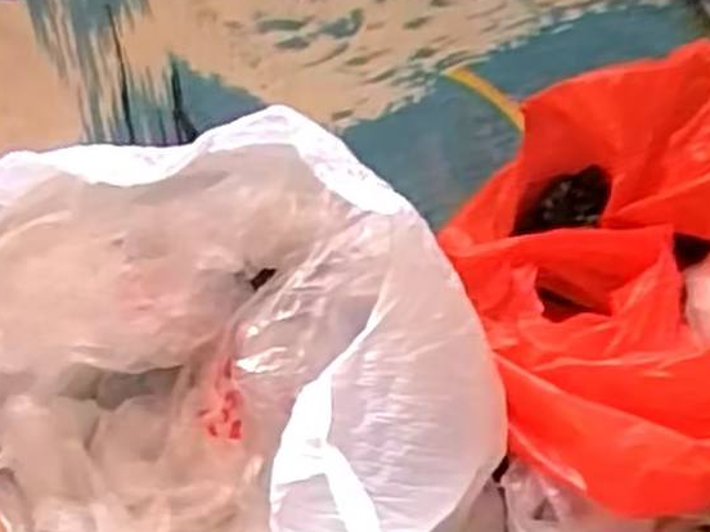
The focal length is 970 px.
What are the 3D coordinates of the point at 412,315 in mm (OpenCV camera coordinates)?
(27, 26, 487)

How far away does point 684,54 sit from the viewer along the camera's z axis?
69.5cm

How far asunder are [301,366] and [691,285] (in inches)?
12.20

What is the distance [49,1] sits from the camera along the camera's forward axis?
2.658ft

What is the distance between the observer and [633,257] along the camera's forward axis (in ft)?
2.15

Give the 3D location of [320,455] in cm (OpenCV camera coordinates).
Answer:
(-1.6, 8.9, 45.0)

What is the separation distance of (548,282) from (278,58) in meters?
0.29

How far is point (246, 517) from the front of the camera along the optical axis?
567mm

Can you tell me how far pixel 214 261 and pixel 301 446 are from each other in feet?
0.60

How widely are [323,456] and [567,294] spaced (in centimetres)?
28.5

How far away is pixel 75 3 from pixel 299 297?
0.42 m

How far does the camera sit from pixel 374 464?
477 mm

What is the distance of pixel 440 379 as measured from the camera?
0.50 metres

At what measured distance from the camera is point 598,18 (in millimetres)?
856

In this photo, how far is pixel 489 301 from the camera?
671 mm

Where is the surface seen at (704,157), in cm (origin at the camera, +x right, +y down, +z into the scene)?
(21.8, -6.5, 67.6)

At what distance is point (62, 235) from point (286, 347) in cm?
18.3

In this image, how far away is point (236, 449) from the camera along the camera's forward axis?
0.59 m
